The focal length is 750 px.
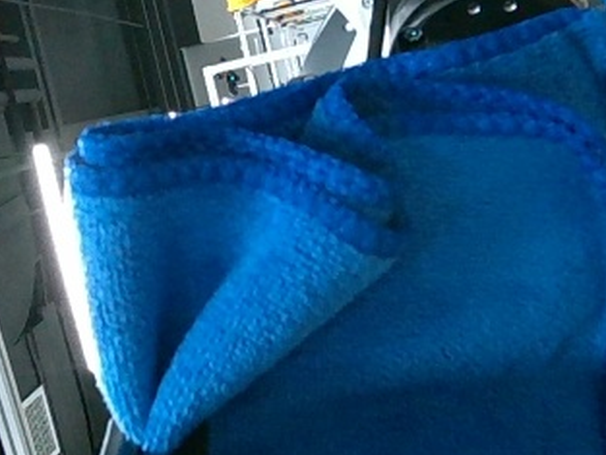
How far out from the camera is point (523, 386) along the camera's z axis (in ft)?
0.497

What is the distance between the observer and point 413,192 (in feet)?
0.485

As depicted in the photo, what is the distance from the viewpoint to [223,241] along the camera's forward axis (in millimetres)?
134

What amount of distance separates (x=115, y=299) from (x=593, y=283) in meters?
0.091

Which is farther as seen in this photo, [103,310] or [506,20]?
[506,20]

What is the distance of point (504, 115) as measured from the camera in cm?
15.0

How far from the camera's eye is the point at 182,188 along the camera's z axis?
13.0cm

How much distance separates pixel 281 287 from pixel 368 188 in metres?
0.023

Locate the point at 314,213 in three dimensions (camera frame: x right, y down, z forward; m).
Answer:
(0.002, -0.002, 0.130)

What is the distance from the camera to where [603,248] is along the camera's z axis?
0.152 m

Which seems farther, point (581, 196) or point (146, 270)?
point (581, 196)

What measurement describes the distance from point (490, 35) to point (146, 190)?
8.0 centimetres

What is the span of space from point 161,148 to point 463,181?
60 millimetres

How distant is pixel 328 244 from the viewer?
130 mm

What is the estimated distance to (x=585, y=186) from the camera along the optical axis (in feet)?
0.497

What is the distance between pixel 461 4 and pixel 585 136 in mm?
89

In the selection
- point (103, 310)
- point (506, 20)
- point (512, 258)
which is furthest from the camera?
point (506, 20)

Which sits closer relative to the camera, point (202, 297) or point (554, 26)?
point (202, 297)

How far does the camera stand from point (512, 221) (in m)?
0.151

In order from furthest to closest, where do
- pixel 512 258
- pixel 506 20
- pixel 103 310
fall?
pixel 506 20 → pixel 512 258 → pixel 103 310

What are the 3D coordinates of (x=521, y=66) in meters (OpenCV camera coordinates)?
(0.044, -0.033, 0.158)

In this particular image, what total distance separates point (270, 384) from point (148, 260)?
0.034 metres

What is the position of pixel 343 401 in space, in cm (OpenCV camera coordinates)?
(0.7, 3.3, 14.6)
